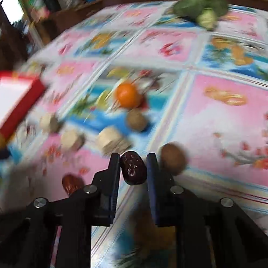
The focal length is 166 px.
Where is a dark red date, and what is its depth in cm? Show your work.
Pixel: (132, 169)
Edge pixels: (130, 150), (137, 185)
Size in pixels = √((137 − 130)² + (185 − 150)²) = 36 px
Real size ≈ 2.6 cm
Distance from the camera = focal length × real size ÷ size in pixels = 166 × 2.6 ÷ 36 = 12.0 cm
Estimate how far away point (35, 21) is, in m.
1.562
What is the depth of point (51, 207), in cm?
6.7
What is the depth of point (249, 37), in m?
0.249
